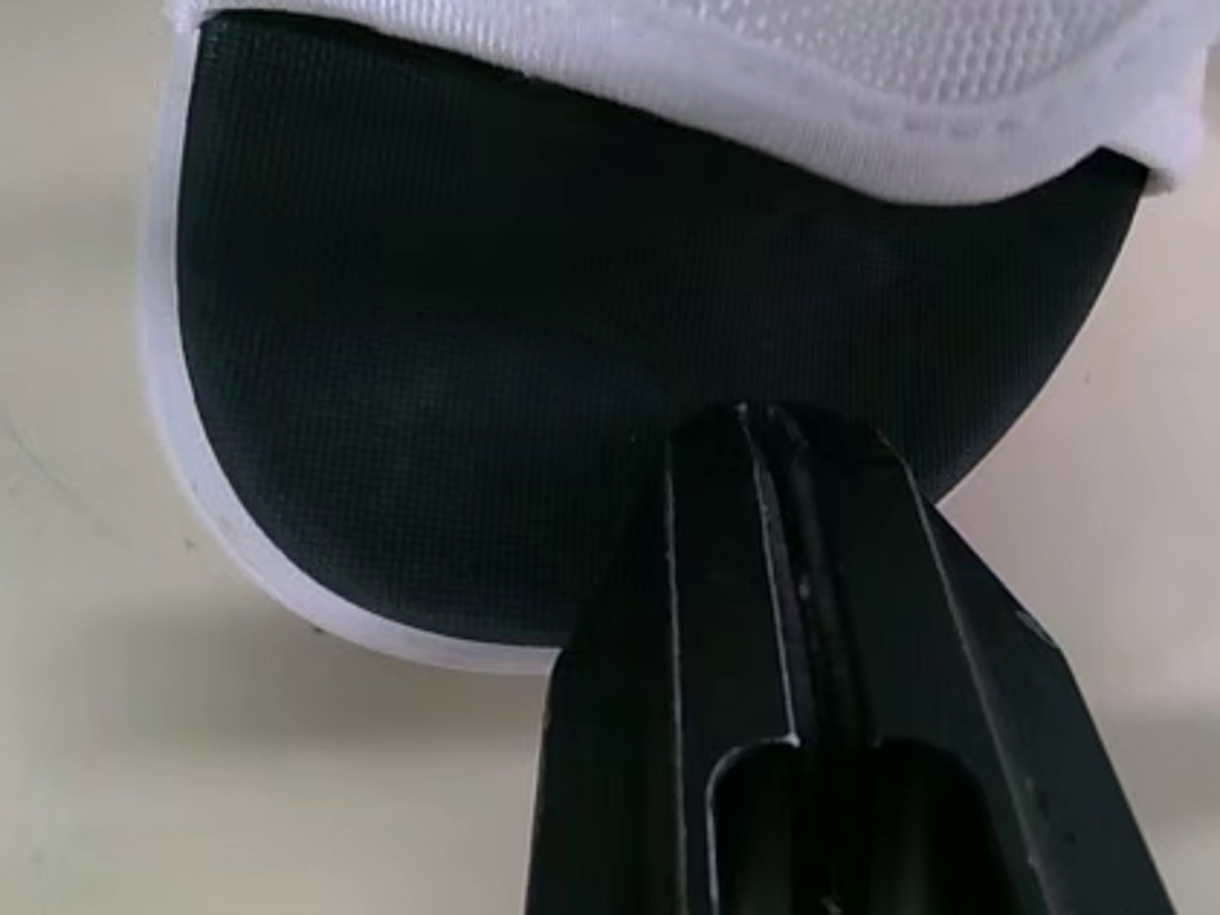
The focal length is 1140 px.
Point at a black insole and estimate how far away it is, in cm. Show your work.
Location: (468, 279)
Opposite edges: (181, 293), (1001, 432)
Size in the image = √((1001 - 181)² + (432 - 293)²) = 832 px
Real size ≈ 7.5 cm
Depth = focal length × real size / size in the image = 1140 × 7.5 / 832 = 10.3 cm
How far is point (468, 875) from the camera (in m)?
0.098
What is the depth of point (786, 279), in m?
0.101
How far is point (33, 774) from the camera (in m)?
0.094
